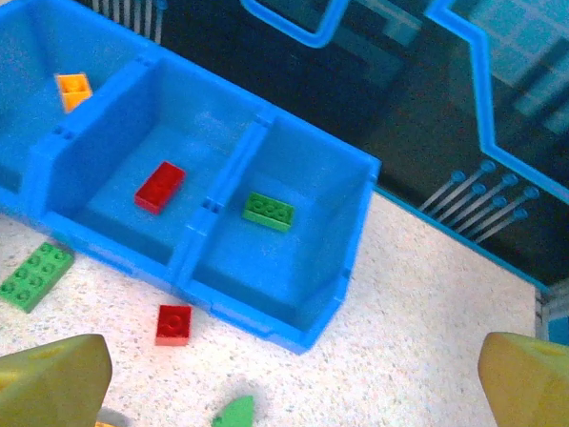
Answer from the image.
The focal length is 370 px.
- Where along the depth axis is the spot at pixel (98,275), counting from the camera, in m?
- around 0.401 m
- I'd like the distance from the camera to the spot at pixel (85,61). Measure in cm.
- around 50.1 cm
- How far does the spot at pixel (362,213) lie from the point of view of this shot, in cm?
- around 41.5 cm
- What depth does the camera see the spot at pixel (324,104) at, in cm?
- around 55.2 cm
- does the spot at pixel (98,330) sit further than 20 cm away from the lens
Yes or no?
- yes
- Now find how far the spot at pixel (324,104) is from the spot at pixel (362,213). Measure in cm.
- around 21.3 cm
